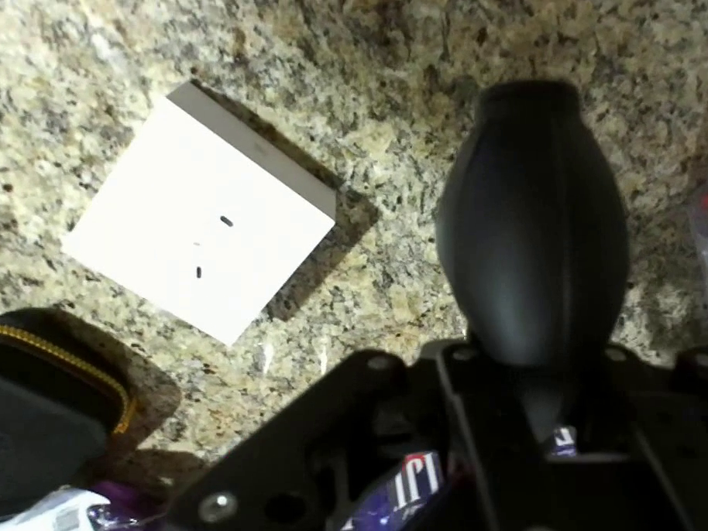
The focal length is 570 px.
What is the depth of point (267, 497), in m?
0.09
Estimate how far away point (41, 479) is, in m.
0.35
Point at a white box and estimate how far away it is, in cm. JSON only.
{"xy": [201, 217], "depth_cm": 28.7}
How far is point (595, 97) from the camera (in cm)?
32.6
